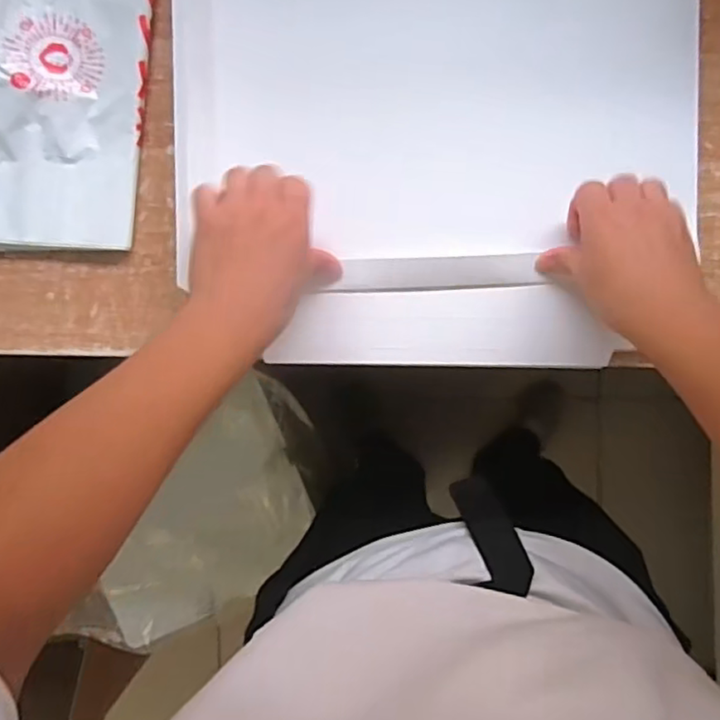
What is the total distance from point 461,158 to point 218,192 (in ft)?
0.660

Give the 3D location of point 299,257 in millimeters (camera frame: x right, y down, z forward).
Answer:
(-38, -70, 400)

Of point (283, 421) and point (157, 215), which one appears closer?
point (157, 215)

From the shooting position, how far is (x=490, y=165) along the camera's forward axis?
0.480 meters

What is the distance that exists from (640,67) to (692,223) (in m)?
0.124

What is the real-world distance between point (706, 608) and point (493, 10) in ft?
3.763

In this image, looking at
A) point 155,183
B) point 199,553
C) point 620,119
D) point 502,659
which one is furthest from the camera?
point 199,553

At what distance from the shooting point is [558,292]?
0.453 meters

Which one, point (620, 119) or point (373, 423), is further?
point (373, 423)

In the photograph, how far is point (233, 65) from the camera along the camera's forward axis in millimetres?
445

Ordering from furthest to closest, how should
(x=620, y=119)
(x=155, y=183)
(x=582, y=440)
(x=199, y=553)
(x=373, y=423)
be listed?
(x=582, y=440), (x=373, y=423), (x=199, y=553), (x=155, y=183), (x=620, y=119)

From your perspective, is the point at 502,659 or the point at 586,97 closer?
the point at 502,659

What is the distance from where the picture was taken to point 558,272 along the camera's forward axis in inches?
17.50

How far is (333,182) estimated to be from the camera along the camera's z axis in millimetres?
484

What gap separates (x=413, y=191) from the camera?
490mm

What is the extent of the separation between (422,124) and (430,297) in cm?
14.2

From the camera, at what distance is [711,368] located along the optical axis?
1.069ft

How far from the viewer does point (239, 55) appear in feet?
1.461

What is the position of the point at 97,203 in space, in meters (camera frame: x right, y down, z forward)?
(-0.203, -0.125, 0.482)

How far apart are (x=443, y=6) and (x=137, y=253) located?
0.310 meters

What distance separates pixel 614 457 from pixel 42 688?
3.387 feet

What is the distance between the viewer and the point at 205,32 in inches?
17.07

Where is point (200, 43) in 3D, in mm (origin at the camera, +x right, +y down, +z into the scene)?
(-116, -233, 435)
